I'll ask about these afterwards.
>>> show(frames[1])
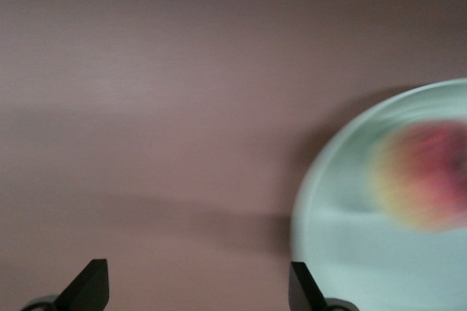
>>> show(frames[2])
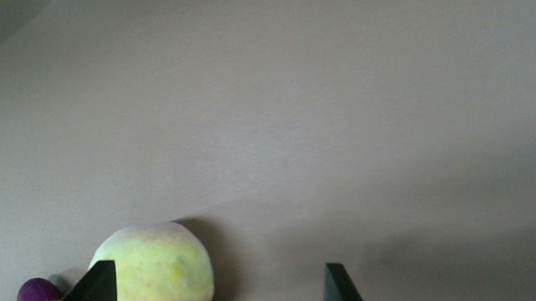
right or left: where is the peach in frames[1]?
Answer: right
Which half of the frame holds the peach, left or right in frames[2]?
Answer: left
